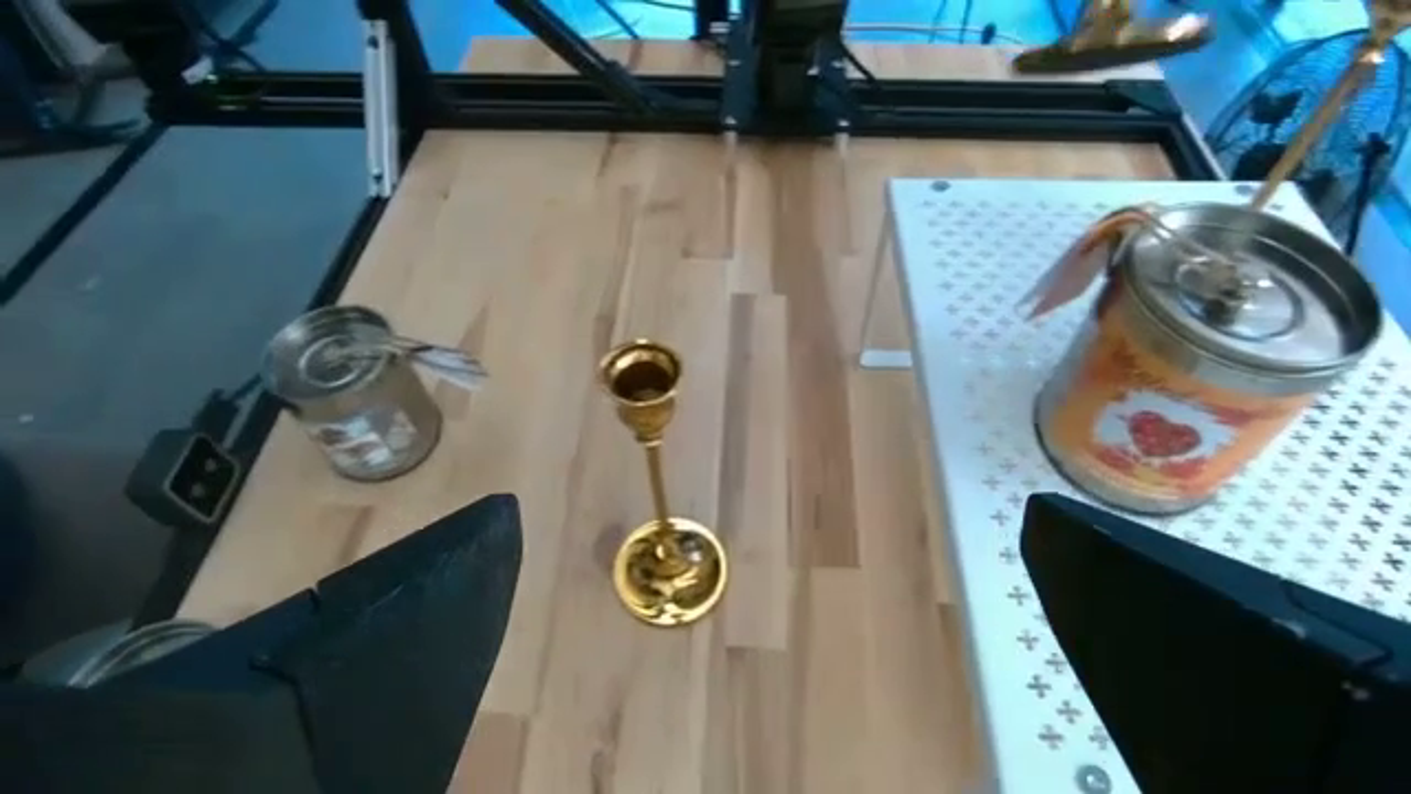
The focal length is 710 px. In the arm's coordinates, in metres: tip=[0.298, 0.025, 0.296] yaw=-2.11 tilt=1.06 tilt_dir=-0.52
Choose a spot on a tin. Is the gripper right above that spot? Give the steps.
Tin: at (1213, 345)
Spot straight below the gripper: below the image
Error right in the image ≈ 0.137 m
Error up in the image ≈ 0.094 m
Image right, in the arm's axes = (cos(yaw), sin(yaw)) = (cos(-2.11), sin(-2.11)) = (-0.513, -0.858)
Image up, in the arm's axes = (-sin(yaw), cos(yaw)) = (0.858, -0.513)
Move = error right × image right + error up × image up = 0.137 × (-0.513, -0.858) + 0.094 × (0.858, -0.513) = (0.010, -0.166) m
Target = tip + move = (0.298, 0.025) + (0.010, -0.166) = (0.308, -0.141) m
Distance to move = √(0.010² + (-0.166)²) = 0.166 m
Lined up (within 0.02 m)? 0.166 ≥ 0.02, so no
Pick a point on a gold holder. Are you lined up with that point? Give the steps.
Gold holder: at (669, 563)
Spot straight below the gripper: below the image
Error right in the image ≈ -0.051 m
Error up in the image ≈ 0.135 m
Image right, in the arm's axes = (cos(yaw), sin(yaw)) = (cos(-2.11), sin(-2.11)) = (-0.513, -0.858)
Image up, in the arm's axes = (-sin(yaw), cos(yaw)) = (0.858, -0.513)
Move = error right × image right + error up × image up = -0.051 × (-0.513, -0.858) + 0.135 × (0.858, -0.513) = (0.142, -0.025) m
Target = tip + move = (0.298, 0.025) + (0.142, -0.025) = (0.440, 0.000) m
Distance to move = √(0.142² + (-0.025)²) = 0.144 m
Lined up (within 0.02 m)? 0.144 ≥ 0.02, so no
